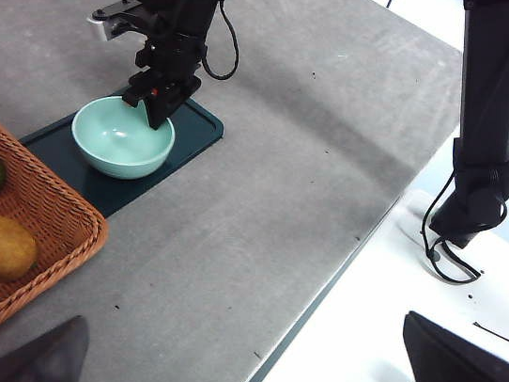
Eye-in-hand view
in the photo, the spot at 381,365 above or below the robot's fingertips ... below
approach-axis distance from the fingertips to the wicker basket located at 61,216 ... 13.2 inches
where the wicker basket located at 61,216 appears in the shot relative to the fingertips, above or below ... above
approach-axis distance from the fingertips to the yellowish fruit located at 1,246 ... 10.8 inches
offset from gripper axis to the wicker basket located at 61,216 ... 8.0 inches to the left and 3.4 inches down
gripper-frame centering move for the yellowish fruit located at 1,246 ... 9.4 inches to the left and 3.8 inches down
